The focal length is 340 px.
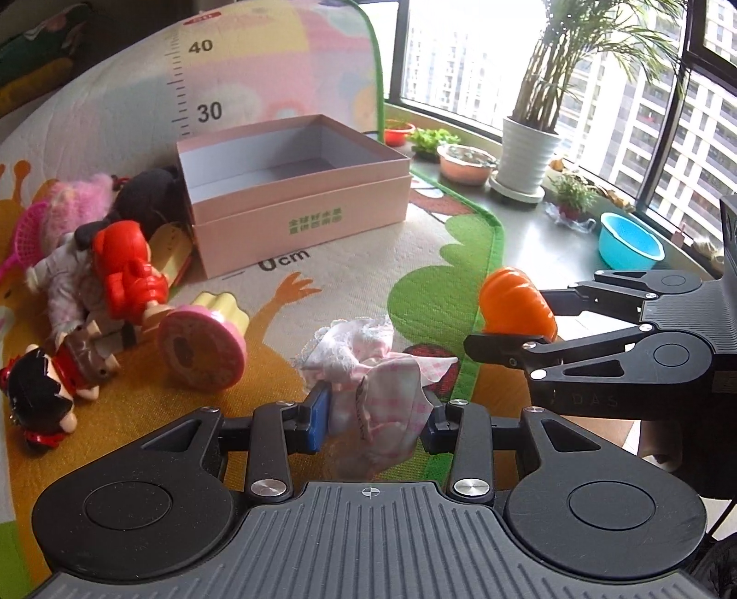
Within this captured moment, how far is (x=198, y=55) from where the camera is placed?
0.304 metres

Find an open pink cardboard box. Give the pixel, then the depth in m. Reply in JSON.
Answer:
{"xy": [300, 212], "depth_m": 0.265}

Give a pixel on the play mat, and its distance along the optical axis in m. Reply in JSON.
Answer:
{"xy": [350, 286], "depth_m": 0.264}

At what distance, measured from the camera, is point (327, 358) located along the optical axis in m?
0.134

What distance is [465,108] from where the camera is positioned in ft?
7.030

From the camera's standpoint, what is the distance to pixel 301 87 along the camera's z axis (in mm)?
388

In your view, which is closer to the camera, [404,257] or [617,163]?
[404,257]

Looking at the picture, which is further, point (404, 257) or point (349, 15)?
point (349, 15)

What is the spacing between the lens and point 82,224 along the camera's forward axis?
210mm

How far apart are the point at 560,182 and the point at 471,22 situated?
1359 mm

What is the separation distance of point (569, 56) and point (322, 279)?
5.687 feet

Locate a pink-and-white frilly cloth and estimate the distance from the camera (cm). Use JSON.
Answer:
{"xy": [373, 392], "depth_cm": 11.8}

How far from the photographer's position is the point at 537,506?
51 millimetres

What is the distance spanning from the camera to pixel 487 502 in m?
0.058

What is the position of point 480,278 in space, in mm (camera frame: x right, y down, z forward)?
(94, -23, 284)

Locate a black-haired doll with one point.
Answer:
(42, 392)

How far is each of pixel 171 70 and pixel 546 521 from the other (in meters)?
0.486

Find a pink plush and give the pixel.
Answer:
[78, 208]

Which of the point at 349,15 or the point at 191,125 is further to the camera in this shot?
the point at 349,15

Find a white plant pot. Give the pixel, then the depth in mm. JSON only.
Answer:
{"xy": [525, 161], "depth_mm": 1458}

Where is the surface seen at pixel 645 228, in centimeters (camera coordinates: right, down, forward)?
(141.6, -39.3, 132.0)

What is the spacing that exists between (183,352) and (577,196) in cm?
179.6

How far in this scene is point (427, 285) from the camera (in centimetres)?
27.2
